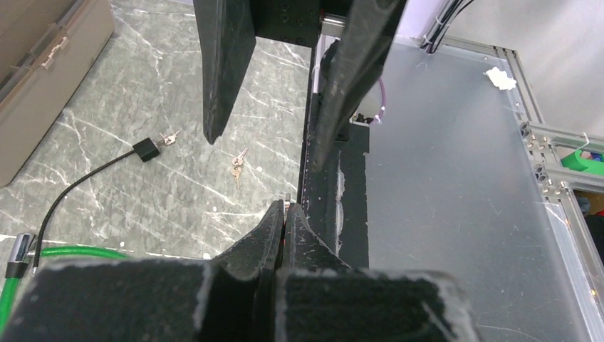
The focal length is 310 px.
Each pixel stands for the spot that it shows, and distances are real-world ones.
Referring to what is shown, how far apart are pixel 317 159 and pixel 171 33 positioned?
2.251ft

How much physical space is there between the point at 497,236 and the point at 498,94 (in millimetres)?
402

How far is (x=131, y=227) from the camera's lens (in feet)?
1.538

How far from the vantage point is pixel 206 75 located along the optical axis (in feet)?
0.467

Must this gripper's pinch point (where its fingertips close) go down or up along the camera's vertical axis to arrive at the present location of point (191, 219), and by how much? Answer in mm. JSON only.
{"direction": "down", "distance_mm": 56}

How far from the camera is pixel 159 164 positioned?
1.732 ft

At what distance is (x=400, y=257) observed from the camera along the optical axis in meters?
0.516

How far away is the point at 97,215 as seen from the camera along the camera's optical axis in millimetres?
469

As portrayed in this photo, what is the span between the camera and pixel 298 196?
0.543m

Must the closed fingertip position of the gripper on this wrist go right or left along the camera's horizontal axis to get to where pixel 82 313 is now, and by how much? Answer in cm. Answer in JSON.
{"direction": "left", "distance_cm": 1.6}

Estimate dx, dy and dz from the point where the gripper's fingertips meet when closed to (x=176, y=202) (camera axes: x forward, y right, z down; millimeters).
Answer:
(351, -197, 31)

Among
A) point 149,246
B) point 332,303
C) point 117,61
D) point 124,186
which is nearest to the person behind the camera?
point 332,303

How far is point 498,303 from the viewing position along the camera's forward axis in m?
0.506

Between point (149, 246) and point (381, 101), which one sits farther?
point (381, 101)

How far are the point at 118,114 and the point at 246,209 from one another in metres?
0.301

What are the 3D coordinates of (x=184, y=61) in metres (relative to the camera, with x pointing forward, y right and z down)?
(0.650, -0.249, -0.237)

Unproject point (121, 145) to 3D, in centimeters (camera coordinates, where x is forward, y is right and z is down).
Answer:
(53.3, -31.4, -4.8)

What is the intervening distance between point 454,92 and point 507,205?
0.297m

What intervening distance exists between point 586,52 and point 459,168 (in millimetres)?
674

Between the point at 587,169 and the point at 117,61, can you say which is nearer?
the point at 117,61

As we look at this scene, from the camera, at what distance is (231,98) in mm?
162

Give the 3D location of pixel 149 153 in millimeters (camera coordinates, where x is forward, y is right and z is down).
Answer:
(518, -256, -33)

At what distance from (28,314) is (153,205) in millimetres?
508

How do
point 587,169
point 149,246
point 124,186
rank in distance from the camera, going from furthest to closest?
point 587,169, point 124,186, point 149,246

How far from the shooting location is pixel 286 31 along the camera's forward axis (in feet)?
0.594

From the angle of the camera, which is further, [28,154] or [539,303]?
[539,303]

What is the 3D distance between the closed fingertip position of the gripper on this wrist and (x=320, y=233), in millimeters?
376
